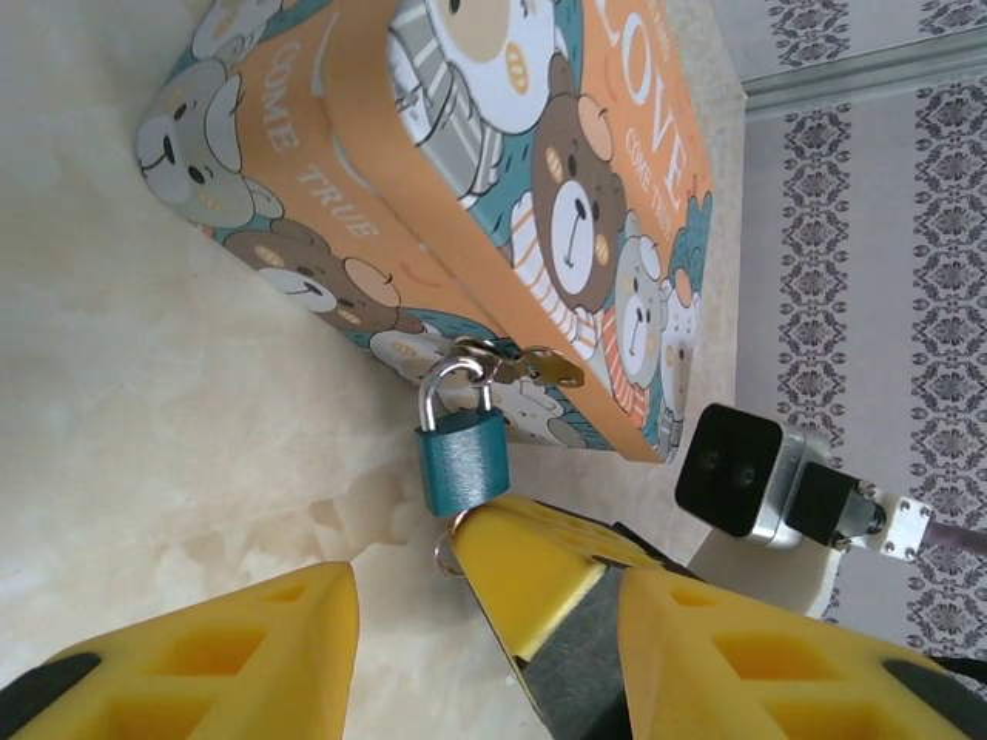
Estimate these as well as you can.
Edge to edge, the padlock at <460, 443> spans 2.4 cm.
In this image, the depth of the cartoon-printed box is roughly 9.5 cm.
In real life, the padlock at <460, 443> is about 4.1 cm long.
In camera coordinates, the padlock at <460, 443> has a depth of 15.8 cm.
